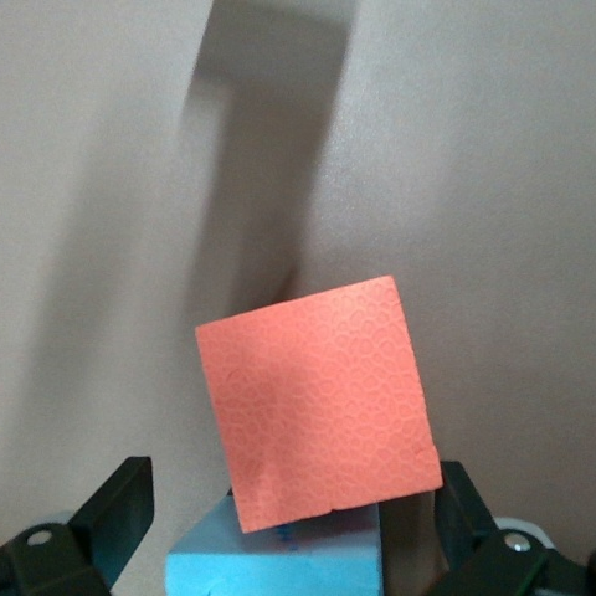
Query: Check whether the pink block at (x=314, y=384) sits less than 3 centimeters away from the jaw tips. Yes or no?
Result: no
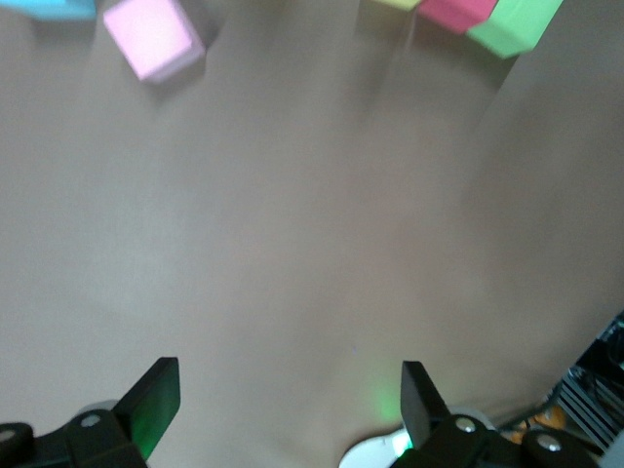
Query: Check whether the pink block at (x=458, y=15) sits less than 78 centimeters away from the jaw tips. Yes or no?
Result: yes
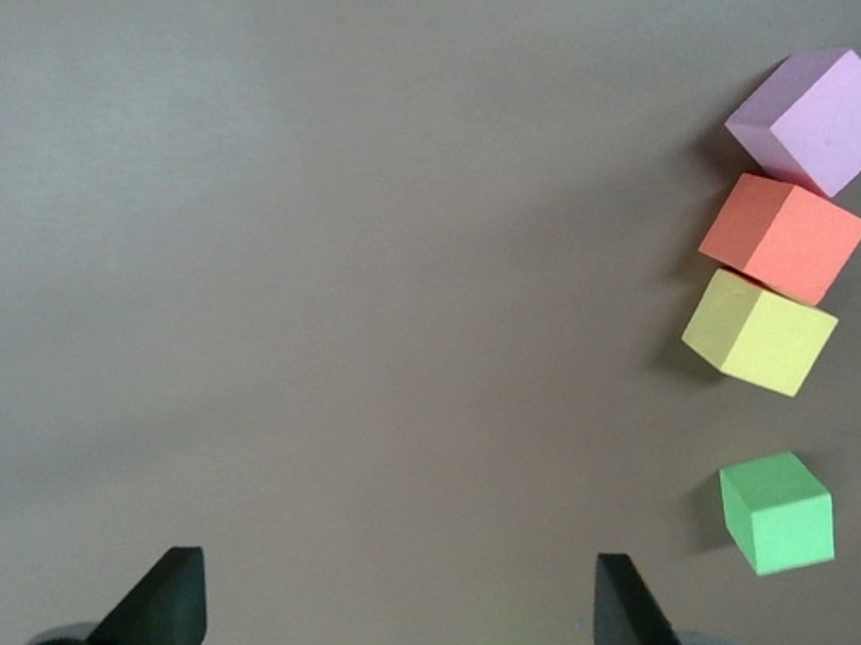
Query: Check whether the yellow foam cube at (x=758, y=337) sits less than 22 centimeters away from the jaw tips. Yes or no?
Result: no
